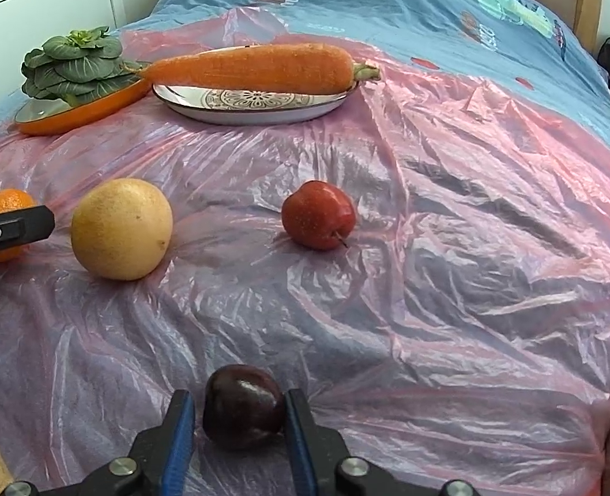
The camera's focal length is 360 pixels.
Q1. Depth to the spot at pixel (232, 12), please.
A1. 412 millimetres

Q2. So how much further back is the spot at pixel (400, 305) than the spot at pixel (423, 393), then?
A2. 24 millimetres

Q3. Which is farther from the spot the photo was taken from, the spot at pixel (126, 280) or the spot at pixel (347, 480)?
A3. the spot at pixel (126, 280)

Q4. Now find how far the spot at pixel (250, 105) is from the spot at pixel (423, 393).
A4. 259 millimetres

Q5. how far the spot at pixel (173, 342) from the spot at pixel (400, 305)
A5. 96 millimetres

